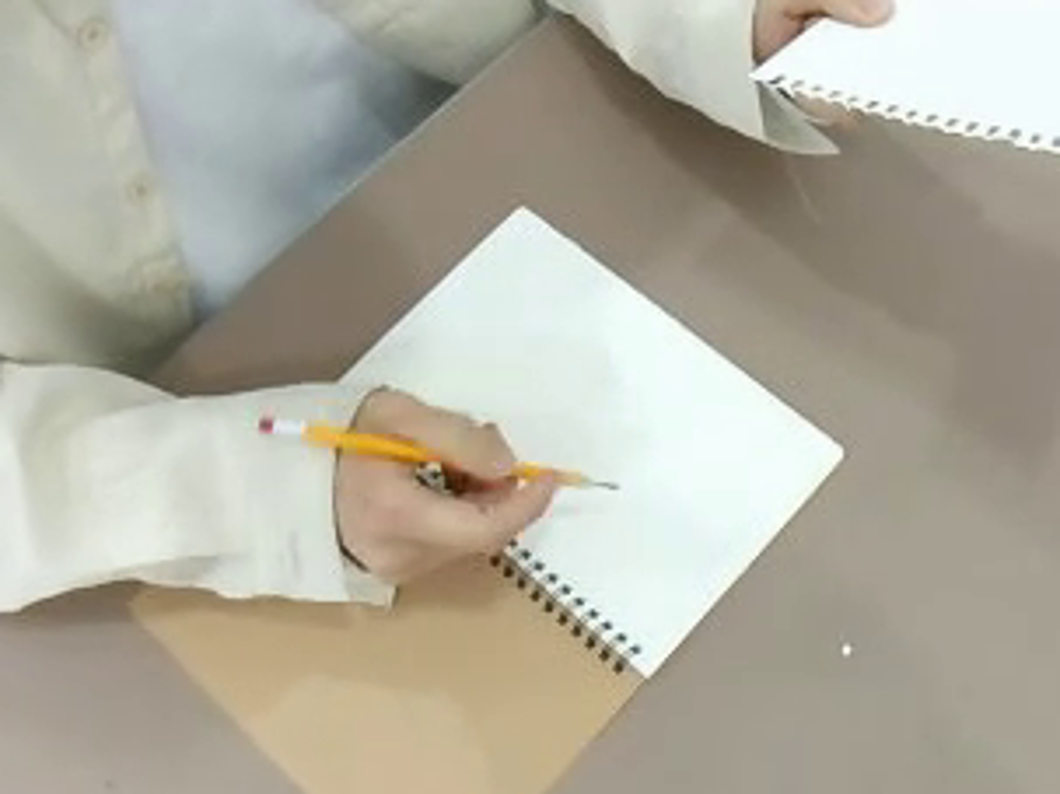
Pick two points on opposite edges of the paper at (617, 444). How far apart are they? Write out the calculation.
Real size ≈ 20.5 cm
Edge pixels: (446, 282), (746, 565)
Size in the image = √((746 - 446)² + (565 - 282)²) = 412 px
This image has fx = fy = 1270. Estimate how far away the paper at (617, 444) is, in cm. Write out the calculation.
Distance from the camera = focal length × real size / size in the image = 1270 × 20.5 / 412 = 63.2 cm
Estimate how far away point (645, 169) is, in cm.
63.9
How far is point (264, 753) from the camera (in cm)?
55.0
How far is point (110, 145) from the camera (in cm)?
52.9
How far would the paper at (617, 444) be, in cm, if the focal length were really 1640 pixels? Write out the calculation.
Distance from the camera = focal length × real size / size in the image = 1640 × 20.5 / 412 = 81.6 cm
